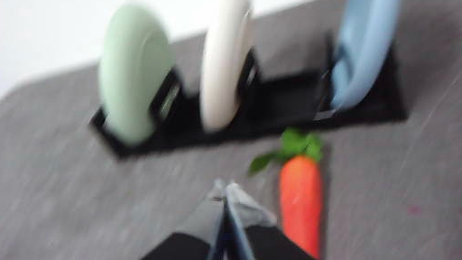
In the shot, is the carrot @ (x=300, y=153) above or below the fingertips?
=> above
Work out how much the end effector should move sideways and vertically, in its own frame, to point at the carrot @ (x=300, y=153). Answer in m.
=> 0.080 m to the right, 0.120 m down
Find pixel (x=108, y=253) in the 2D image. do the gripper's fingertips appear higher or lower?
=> higher
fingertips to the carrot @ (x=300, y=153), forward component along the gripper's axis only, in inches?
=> roughly 10.7 in
